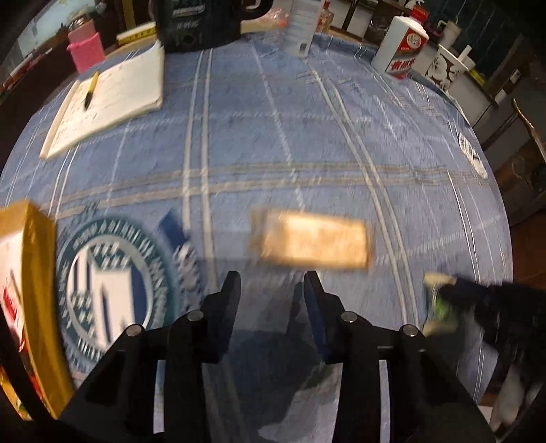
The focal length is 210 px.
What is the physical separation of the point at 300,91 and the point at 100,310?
285mm

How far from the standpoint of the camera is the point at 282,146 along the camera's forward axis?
0.561 ft

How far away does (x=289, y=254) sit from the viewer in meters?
0.13

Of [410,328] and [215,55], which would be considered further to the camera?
[215,55]

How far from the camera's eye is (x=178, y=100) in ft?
0.59

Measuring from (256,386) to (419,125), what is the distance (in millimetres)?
377

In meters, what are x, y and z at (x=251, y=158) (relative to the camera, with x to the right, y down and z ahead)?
(-0.016, -0.053, 0.162)

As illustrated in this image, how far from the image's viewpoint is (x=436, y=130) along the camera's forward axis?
25.0 centimetres

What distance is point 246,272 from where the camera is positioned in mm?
131

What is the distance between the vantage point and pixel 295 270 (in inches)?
5.34

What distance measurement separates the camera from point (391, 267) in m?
0.15

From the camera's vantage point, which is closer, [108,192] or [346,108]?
[108,192]

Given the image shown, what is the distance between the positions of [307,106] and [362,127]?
0.215 ft

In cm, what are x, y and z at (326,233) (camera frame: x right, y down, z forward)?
(3.7, 0.6, 13.7)

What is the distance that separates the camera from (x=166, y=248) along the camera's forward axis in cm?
12.7

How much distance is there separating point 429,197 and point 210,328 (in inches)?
9.40

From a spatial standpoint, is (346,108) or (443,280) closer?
(443,280)

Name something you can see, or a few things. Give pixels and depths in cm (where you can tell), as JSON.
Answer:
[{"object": "pink cup", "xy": [85, 51]}, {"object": "red-and-white bottle", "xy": [401, 48]}, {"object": "yellow cardboard box", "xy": [27, 289]}, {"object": "blue plaid tablecloth", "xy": [306, 136], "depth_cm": 18.0}, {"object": "printed paper cup", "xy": [444, 66]}, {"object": "pen", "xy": [91, 89]}]
